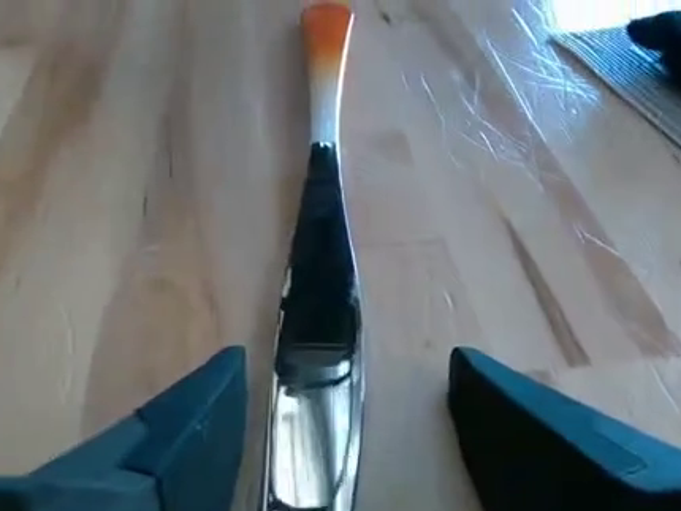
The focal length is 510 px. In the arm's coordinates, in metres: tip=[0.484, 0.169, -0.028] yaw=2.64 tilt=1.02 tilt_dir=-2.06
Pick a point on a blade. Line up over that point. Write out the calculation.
Blade: pixel (315, 301)
Where the gripper would land: (357, 372)
Error right in the picture: about -0.009 m
Error up in the picture: about 0.017 m
Picture right, in the arm's axes = (cos(yaw), sin(yaw)) = (cos(2.64), sin(2.64)) = (-0.877, 0.481)
Picture up, in the arm's axes = (-sin(yaw), cos(yaw)) = (-0.481, -0.877)
Move = error right * picture right + error up * picture up = -0.009 * (-0.877, 0.481) + 0.017 * (-0.481, -0.877) = (0.000, -0.019) m
Goal = tip + move = (0.484, 0.169) + (0.000, -0.019) = (0.484, 0.150) m
Distance to move = sqrt(0.000^2 + (-0.019)^2) = 0.019 m
Already lined up (within 0.02 m)? 0.019 < 0.02, so yes
